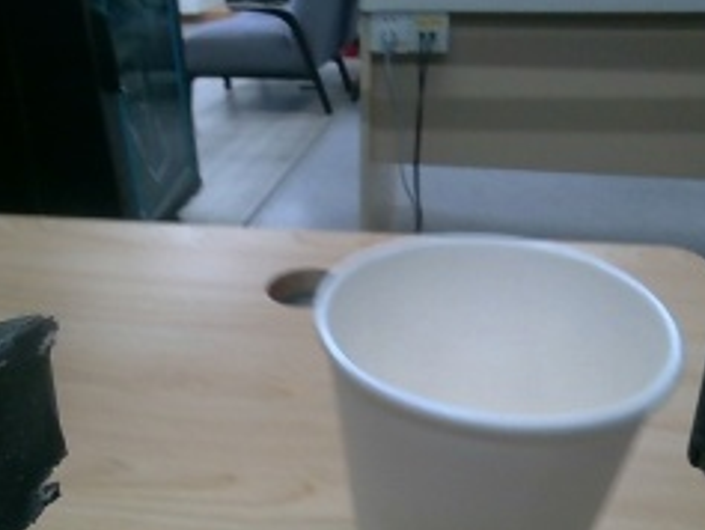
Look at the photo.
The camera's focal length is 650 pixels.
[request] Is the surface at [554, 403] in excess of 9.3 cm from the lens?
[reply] Yes
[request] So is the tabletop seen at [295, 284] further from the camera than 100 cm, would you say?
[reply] No
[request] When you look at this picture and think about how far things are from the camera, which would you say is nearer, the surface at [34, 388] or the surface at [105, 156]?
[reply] surface at [34, 388]
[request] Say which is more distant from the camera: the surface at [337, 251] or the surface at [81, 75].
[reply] surface at [81, 75]
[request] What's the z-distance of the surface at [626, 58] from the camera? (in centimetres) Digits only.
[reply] 143.2
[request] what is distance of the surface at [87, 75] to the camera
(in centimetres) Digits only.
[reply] 145.8
